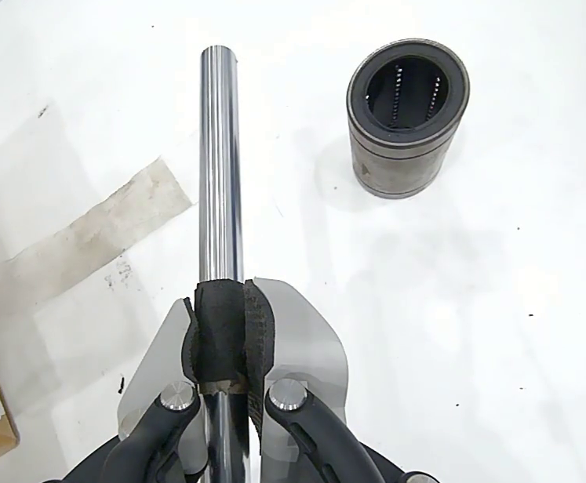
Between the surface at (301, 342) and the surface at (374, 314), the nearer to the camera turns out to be the surface at (301, 342).
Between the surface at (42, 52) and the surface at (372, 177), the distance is 0.317 meters.
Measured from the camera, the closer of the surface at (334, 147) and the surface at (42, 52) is the surface at (334, 147).
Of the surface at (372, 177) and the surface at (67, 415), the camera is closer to the surface at (372, 177).
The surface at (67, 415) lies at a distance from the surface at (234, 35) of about 0.307 meters.
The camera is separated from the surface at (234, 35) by 0.290 meters.
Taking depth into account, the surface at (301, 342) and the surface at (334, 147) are 0.188 meters apart.
